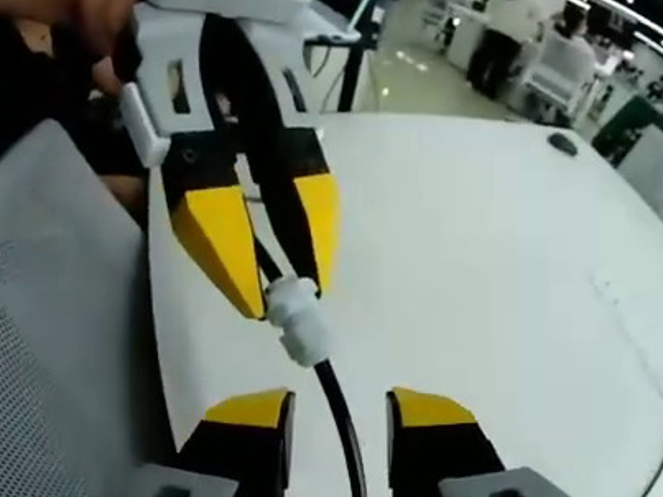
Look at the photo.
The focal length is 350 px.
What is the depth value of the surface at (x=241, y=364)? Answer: 0.276 m
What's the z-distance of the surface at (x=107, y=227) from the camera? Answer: 0.290 m
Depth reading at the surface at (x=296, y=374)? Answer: 0.280 m
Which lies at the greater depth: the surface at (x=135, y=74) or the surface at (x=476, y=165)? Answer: the surface at (x=476, y=165)
